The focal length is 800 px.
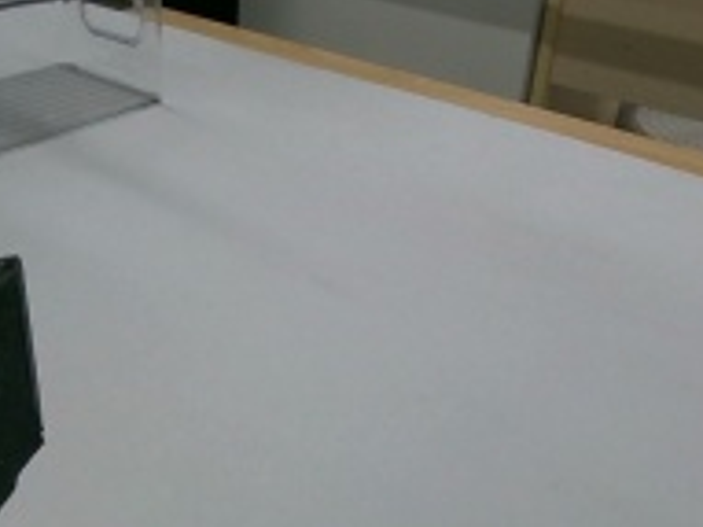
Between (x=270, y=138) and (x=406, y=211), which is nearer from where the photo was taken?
(x=406, y=211)

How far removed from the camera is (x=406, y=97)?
0.494 meters

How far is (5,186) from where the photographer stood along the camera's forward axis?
14.27 inches

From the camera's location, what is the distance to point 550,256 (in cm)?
33.7

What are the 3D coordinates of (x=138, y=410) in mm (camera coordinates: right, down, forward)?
(-64, 44, 239)

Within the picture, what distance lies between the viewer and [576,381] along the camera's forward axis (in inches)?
10.42

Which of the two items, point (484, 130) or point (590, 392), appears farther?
point (484, 130)

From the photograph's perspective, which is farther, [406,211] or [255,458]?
[406,211]

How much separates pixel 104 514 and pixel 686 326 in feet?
0.698

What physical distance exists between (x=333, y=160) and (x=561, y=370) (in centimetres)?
18.3

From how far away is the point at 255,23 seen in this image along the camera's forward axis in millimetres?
1844

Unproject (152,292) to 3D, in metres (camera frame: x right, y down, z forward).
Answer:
(-0.073, 0.011, 0.294)

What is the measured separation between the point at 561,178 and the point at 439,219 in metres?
0.084

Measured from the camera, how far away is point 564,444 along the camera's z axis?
0.239 metres

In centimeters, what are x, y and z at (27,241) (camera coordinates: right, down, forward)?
(-13.1, -0.9, 31.9)

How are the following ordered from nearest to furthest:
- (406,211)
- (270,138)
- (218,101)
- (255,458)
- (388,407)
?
(255,458) → (388,407) → (406,211) → (270,138) → (218,101)

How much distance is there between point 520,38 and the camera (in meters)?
1.519

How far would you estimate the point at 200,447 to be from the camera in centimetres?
22.6

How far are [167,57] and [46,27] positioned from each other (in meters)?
0.166

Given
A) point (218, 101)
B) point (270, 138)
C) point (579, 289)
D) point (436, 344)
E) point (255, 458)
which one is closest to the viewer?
point (255, 458)

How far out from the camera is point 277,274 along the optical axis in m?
0.309

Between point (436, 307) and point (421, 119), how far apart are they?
0.637 ft

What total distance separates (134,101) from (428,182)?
180mm
